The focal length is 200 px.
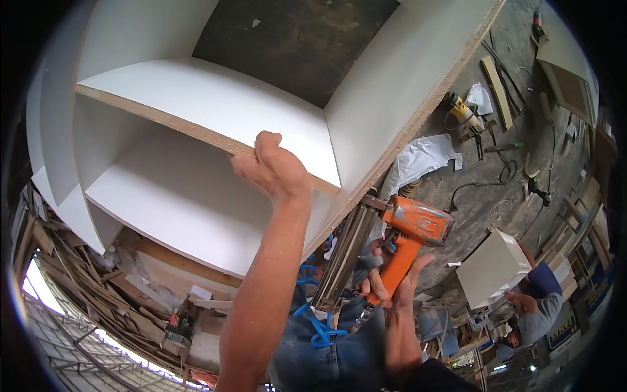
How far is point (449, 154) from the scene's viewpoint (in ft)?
2.406

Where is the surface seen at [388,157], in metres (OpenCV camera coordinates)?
(0.082, -0.056, 0.211)

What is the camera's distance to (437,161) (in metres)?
0.681

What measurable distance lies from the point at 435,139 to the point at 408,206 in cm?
62.3

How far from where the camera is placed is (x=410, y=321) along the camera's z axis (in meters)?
0.319

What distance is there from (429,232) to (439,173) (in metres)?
0.690

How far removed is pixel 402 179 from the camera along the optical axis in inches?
27.53

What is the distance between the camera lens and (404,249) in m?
0.292

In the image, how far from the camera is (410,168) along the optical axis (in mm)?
695

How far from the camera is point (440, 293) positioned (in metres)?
1.516

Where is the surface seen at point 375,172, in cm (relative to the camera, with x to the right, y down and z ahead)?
(7.0, -4.0, 22.4)

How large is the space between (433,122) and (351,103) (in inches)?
15.42

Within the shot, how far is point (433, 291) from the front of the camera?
150.7 centimetres

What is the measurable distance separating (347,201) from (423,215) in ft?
0.395

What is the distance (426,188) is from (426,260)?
0.697 meters

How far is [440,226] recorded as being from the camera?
0.871 ft

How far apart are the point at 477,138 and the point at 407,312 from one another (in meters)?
0.702

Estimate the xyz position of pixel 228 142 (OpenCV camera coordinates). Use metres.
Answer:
(-0.106, -0.078, 0.221)
